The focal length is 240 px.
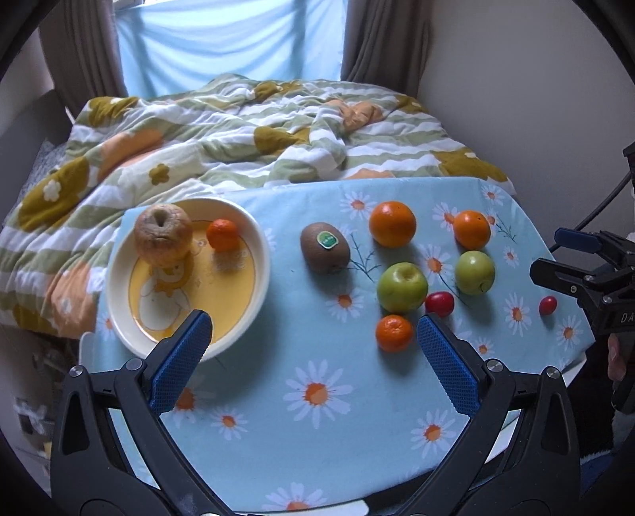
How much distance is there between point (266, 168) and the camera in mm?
640

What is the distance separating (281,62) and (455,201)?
1.321 meters

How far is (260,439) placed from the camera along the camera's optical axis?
0.545ft

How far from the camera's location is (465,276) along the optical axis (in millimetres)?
243

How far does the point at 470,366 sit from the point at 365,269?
8.41 inches

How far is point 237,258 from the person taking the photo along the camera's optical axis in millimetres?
265

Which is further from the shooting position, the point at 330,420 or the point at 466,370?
the point at 330,420

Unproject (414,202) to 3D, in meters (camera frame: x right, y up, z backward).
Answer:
(0.149, 0.062, -0.346)

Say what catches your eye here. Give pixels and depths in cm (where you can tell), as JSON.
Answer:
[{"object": "plate", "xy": [254, 293]}, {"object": "small mandarin", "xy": [222, 234], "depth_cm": 24.9}, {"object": "wrinkled apple", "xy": [162, 234], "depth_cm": 21.0}]

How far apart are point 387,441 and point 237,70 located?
1591 millimetres

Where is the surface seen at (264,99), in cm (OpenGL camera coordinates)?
(-22.3, 61.8, -91.1)

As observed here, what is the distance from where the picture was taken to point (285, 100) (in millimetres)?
884

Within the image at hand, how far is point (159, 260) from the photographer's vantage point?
21.3cm

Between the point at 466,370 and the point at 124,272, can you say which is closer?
the point at 466,370

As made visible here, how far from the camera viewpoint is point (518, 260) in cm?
29.9

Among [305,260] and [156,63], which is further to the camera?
[156,63]

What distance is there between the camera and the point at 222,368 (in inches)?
7.99

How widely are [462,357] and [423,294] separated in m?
0.157
